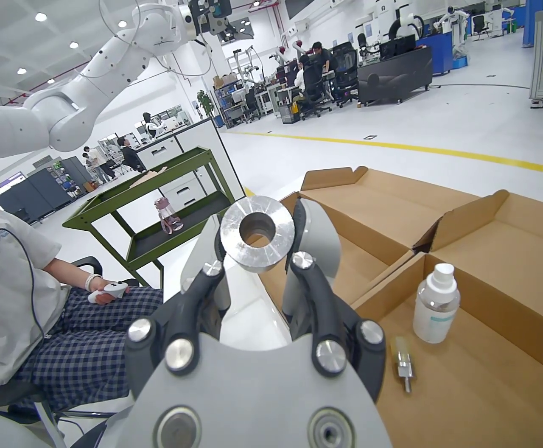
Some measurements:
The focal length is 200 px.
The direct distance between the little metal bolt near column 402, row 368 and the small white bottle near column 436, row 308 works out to 0.09 meters.
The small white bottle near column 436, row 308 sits 0.20 meters from the camera.
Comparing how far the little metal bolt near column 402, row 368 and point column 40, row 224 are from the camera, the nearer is the little metal bolt near column 402, row 368.
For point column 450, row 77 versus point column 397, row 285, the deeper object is point column 450, row 77.
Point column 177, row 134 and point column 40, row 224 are 5.55 meters apart.
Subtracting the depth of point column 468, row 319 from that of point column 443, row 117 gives 1.86 meters.
